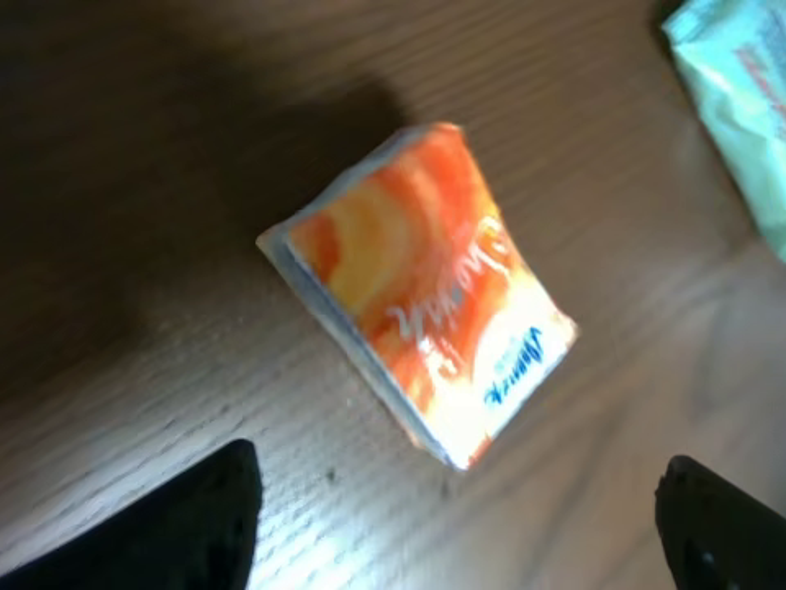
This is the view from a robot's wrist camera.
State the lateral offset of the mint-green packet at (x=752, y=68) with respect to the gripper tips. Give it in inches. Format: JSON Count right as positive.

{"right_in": 4.6}

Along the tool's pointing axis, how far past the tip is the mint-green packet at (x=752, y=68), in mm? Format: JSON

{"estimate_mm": 157}

